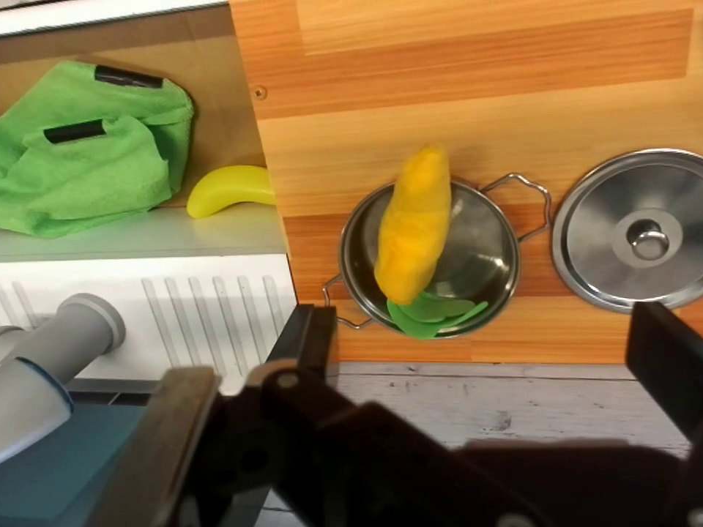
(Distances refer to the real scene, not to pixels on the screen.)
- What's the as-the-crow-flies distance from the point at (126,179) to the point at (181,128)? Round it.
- 6 cm
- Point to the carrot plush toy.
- (413,222)
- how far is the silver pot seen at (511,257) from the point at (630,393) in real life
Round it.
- 12 cm
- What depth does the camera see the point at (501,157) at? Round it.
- 29 cm
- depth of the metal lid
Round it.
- 27 cm
